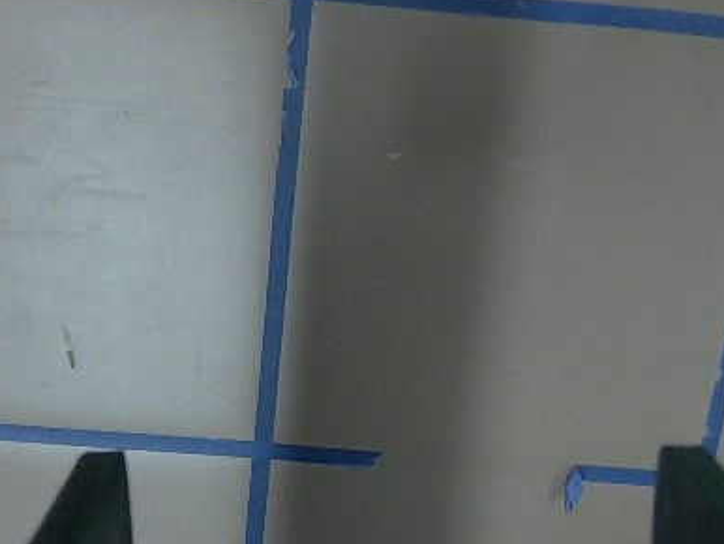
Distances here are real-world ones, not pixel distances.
How far off is the spot at pixel x=374, y=96 from the spot at pixel x=561, y=23? Roughly is fine.
=> 9 centimeters.
Pick the nearer of the spot at pixel x=169, y=139 and the spot at pixel x=576, y=466.
=> The spot at pixel x=169, y=139.
How far is the spot at pixel x=36, y=115 from where the picture was taken? Roughly is fine.
=> 41 centimeters.
Estimate how far from the lens the spot at pixel x=389, y=79 is. Roughly is fine.
=> 41 centimeters.
